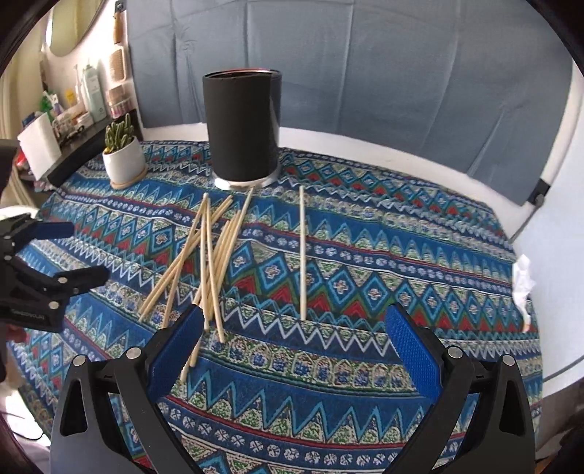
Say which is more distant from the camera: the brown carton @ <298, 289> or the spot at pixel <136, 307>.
No brown carton in this image
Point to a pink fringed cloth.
No pink fringed cloth in this image
What's the distance from my viewpoint to the single chopstick @ <302, 255>?
24.2cm
